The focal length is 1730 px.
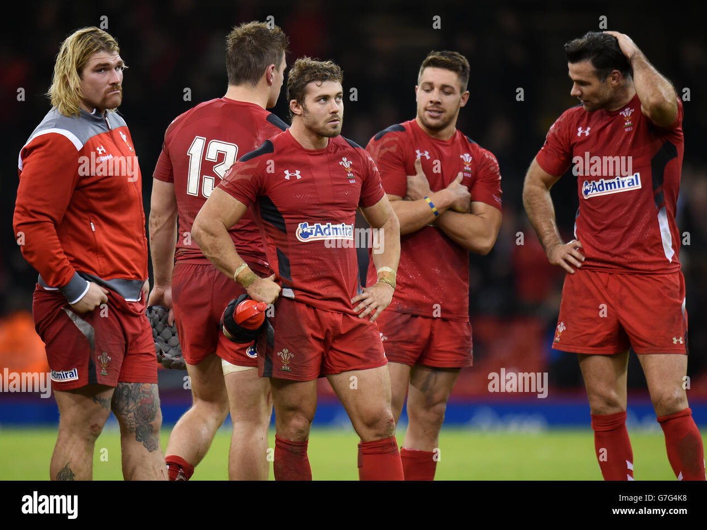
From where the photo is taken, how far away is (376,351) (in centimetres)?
873

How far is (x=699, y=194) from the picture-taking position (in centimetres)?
2384

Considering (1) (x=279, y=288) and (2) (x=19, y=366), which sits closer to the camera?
(1) (x=279, y=288)

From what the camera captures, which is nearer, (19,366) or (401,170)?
(401,170)

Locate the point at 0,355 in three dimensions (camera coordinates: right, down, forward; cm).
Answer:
(-407, 104, 2000)

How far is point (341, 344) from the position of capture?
866cm

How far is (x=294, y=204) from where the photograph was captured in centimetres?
855

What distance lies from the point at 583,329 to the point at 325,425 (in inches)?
470

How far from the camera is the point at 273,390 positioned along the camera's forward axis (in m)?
8.70

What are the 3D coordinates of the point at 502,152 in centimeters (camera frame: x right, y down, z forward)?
(208, -157, 2431)

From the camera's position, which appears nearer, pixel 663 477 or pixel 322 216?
pixel 322 216

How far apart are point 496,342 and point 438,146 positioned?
38.1 ft

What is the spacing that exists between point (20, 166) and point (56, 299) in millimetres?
672

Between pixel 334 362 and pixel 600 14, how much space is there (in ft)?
64.0

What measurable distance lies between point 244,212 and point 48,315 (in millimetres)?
1078

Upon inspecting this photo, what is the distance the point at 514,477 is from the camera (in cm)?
1462

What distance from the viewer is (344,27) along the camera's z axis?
26797mm

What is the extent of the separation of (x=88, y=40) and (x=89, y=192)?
2.54 feet

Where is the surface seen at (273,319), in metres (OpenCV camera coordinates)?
(-0.40, 0.27, 8.66)

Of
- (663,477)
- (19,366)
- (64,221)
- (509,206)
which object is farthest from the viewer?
(509,206)

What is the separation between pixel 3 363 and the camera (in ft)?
65.1

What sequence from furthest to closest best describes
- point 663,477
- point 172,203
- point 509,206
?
point 509,206, point 663,477, point 172,203

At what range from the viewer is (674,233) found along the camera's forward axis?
9.97 metres
